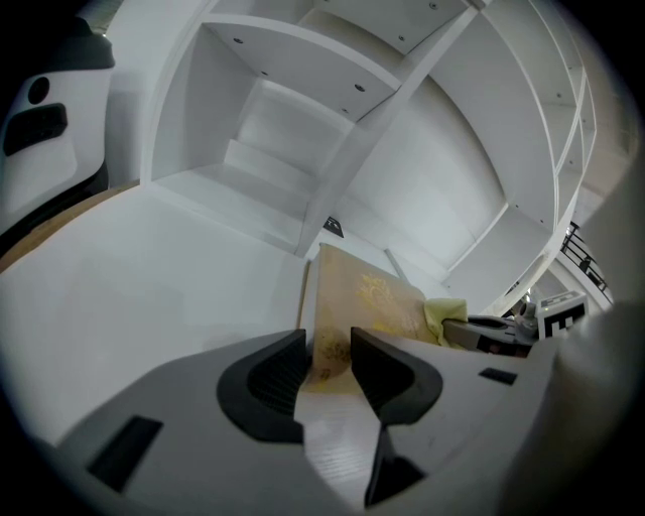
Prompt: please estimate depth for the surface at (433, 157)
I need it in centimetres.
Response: I'd estimate 34.6 centimetres.

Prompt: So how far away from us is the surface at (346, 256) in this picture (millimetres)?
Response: Roughly 199 millimetres from the viewpoint.

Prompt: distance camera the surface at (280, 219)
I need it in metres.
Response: About 0.250 metres.

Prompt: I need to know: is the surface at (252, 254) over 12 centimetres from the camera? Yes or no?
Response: yes

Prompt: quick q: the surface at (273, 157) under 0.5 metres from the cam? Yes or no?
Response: yes

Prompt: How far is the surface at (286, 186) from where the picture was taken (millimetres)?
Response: Depth: 375 millimetres.

